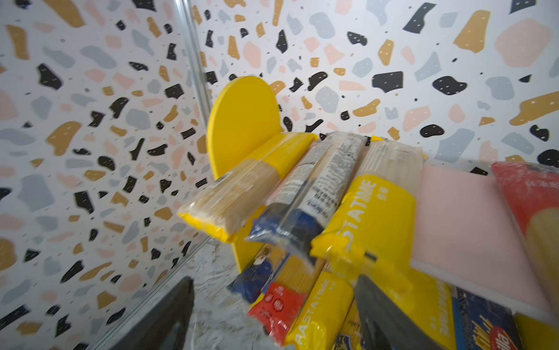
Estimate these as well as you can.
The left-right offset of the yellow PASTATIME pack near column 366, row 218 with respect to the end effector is 9.0 cm right.
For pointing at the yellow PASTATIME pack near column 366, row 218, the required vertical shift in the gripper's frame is down.
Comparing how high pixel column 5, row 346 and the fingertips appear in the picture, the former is lower.
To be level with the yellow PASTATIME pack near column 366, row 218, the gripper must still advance 8.9 cm.
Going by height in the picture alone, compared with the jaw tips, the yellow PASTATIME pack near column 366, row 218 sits higher.
